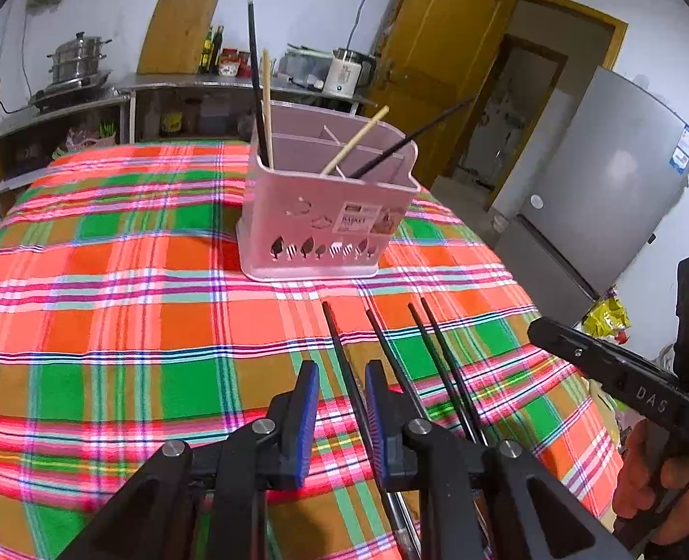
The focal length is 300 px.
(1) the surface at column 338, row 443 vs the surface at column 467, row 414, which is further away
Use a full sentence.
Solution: Depth comparison of the surface at column 338, row 443 and the surface at column 467, row 414: the farther is the surface at column 467, row 414.
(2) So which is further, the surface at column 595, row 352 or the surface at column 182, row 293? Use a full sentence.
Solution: Ranking the surface at column 595, row 352 and the surface at column 182, row 293 by depth, the farther comes out as the surface at column 182, row 293.
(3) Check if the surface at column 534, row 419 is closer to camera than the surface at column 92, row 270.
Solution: No
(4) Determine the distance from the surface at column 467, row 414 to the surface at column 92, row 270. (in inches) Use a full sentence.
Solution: The surface at column 467, row 414 and the surface at column 92, row 270 sit about 14.3 inches from each other.
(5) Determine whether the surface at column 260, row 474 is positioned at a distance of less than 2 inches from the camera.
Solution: No
